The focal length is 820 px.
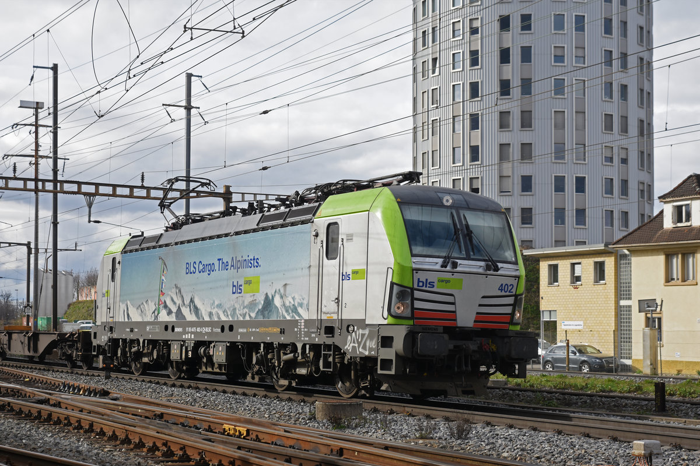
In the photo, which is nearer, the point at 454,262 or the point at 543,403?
the point at 454,262

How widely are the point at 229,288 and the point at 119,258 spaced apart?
6.90m

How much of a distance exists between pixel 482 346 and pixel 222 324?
671 cm

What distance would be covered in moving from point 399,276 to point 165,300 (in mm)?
9294

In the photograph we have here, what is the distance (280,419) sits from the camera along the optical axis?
42.4 feet

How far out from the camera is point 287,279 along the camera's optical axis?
16.0m

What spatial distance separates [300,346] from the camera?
1544 cm

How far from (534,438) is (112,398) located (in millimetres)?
8113

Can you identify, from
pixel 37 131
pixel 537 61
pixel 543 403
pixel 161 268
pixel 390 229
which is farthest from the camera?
pixel 537 61

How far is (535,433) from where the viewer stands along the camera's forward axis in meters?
10.9

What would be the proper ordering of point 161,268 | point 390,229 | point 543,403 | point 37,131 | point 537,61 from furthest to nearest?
point 537,61, point 37,131, point 161,268, point 543,403, point 390,229

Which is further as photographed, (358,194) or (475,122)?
(475,122)

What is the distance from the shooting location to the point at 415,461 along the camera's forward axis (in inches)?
320

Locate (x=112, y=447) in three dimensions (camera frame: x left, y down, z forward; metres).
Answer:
(2.91, 2.64, 10.07)

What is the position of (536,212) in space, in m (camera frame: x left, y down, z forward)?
(-14.18, -1.53, 62.19)

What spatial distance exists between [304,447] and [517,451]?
99.7 inches

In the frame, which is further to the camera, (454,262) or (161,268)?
(161,268)

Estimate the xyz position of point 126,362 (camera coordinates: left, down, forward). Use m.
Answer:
(6.34, 3.69, 23.31)

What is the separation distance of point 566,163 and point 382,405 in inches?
2046

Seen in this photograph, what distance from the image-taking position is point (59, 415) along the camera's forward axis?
41.0 ft

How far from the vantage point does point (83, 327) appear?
5681cm

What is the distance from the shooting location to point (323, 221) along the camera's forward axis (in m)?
15.1

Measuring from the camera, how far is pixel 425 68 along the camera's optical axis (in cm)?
6675
